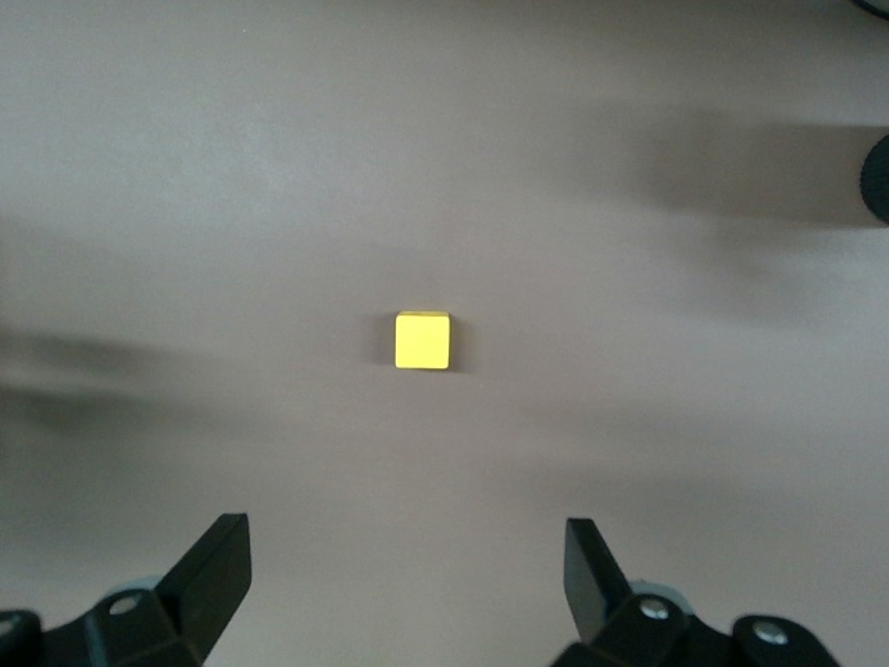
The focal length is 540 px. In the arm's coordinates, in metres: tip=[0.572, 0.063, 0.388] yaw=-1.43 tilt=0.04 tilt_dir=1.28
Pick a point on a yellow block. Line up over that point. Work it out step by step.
Yellow block: at (421, 341)
Where the gripper would land: (446, 364)
Offset right in the picture ≈ -0.022 m
Offset up in the picture ≈ 0.021 m
Picture right, in the arm's axes = (cos(yaw), sin(yaw)) = (cos(-1.43), sin(-1.43)) = (0.140, -0.990)
Picture up, in the arm's axes = (-sin(yaw), cos(yaw)) = (0.990, 0.140)
Move = offset right * picture right + offset up * picture up = -0.022 * (0.140, -0.990) + 0.021 * (0.990, 0.140) = (0.018, 0.025) m
Target = tip + move = (0.572, 0.063) + (0.018, 0.025) = (0.590, 0.088) m
Length of the move = sqrt(0.018^2 + 0.025^2) = 0.031 m
Already lined up (within 0.02 m)? 0.031 >= 0.02, so no
